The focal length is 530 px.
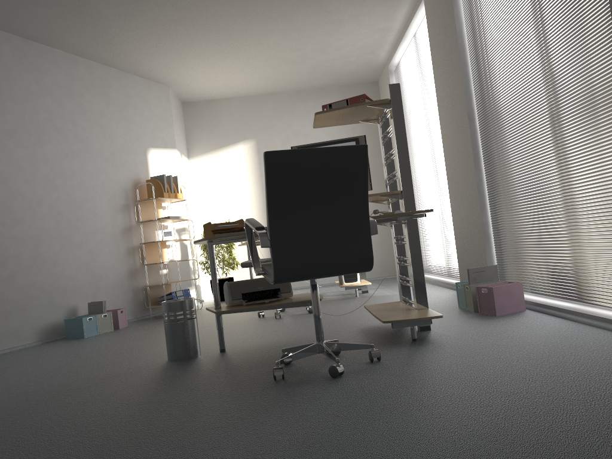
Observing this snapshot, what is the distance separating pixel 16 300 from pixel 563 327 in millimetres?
4488

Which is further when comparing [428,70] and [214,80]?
[214,80]

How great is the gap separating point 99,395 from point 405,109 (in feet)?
17.6

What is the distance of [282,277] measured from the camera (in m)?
2.41

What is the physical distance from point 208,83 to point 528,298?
203 inches

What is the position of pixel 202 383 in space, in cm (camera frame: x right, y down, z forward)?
(-51, 76, 261)

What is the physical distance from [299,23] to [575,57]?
11.2ft

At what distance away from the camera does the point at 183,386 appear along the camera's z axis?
2586 millimetres

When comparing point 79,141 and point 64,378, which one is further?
point 79,141

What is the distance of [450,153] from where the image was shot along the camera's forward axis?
5.00 meters

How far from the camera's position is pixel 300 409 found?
200 centimetres

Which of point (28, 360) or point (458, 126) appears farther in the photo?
point (458, 126)

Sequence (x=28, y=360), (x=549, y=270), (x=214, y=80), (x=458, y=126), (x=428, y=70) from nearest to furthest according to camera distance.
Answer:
(x=549, y=270) → (x=28, y=360) → (x=458, y=126) → (x=428, y=70) → (x=214, y=80)

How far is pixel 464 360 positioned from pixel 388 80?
5.59 meters

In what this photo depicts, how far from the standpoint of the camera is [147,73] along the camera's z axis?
21.7 ft

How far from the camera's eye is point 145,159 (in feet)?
21.7

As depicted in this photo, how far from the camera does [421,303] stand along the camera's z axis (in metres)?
3.30

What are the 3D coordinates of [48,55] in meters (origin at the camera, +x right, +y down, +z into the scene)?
(-2.66, -1.80, 5.48)

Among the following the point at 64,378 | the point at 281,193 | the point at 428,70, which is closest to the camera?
the point at 281,193

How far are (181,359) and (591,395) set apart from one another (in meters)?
2.31

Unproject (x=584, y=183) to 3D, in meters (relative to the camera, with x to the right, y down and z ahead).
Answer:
(1.54, -0.25, 2.94)

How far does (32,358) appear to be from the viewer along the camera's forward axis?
13.6 ft

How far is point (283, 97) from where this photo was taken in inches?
316
